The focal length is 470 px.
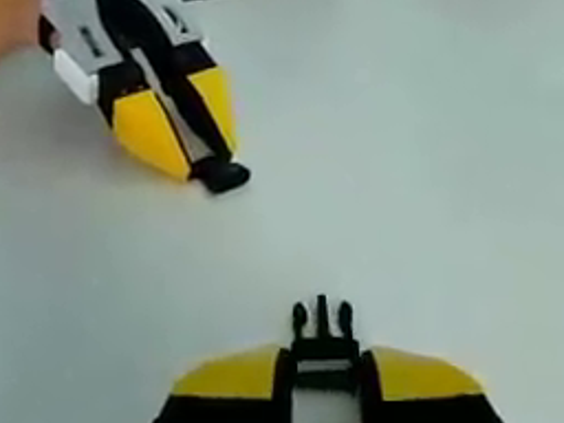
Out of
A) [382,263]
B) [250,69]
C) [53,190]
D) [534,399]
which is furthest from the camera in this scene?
[250,69]

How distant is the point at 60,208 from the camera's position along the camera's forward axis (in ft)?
0.67

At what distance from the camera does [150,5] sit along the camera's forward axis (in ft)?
0.80

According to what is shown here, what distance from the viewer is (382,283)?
15.9cm

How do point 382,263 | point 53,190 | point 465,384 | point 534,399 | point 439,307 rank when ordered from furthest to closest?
point 53,190 → point 382,263 → point 439,307 → point 534,399 → point 465,384

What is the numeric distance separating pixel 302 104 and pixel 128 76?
0.379 ft

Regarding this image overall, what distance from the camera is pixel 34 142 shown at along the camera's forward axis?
10.52 inches

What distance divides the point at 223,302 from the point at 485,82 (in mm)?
257

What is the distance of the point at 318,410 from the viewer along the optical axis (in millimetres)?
122

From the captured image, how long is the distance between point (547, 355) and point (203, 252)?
0.417 ft

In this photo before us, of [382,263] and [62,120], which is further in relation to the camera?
[62,120]

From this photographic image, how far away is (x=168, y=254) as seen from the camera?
178mm

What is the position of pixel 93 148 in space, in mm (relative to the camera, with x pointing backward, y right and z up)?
(-254, -110, 34)

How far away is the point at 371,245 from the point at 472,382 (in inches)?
3.55

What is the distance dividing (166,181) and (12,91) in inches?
9.64

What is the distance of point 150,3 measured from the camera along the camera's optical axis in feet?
0.80

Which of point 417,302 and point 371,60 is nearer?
point 417,302

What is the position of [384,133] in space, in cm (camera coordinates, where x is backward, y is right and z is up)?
(-24.9, 5.6, 4.3)

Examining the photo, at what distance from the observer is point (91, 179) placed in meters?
0.23

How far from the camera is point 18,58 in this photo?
0.45 m

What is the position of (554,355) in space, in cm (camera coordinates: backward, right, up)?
(-12.3, 8.3, -4.8)

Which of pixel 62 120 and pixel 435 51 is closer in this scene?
pixel 62 120

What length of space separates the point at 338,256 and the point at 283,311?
33 mm
